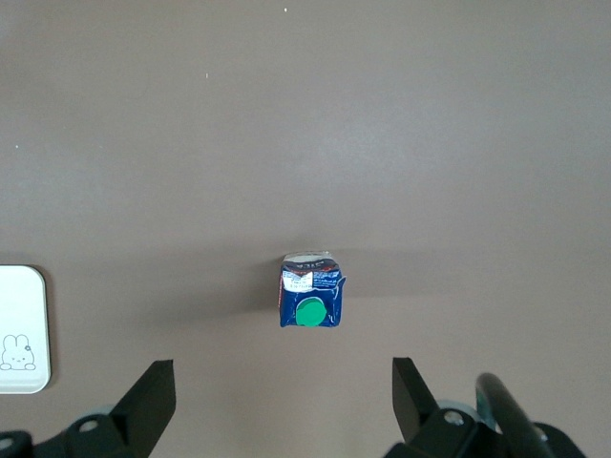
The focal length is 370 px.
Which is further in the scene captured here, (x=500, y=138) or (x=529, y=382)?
(x=529, y=382)

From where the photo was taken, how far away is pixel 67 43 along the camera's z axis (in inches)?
22.46

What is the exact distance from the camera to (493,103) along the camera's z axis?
1.899 feet

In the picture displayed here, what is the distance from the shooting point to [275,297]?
0.616 m

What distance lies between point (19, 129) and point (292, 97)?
440 millimetres

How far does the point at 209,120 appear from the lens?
0.583 m

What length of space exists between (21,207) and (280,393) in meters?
0.530

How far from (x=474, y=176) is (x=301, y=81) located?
314 millimetres

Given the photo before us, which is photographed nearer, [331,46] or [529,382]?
[331,46]

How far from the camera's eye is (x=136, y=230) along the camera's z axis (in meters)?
0.603

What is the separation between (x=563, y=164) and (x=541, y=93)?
119 mm

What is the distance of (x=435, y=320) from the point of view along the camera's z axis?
0.619m

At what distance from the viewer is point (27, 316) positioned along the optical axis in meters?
0.611

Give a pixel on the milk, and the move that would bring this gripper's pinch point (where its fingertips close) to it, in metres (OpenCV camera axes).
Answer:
(311, 301), offset (0.015, 0.018, 0.241)

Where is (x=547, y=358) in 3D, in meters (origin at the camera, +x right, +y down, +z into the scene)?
(0.410, 0.219, 0.626)

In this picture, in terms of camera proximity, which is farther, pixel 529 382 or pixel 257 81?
pixel 529 382

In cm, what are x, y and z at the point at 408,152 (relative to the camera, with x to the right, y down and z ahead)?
(16.0, -12.5, 58.8)

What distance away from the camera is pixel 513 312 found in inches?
24.29
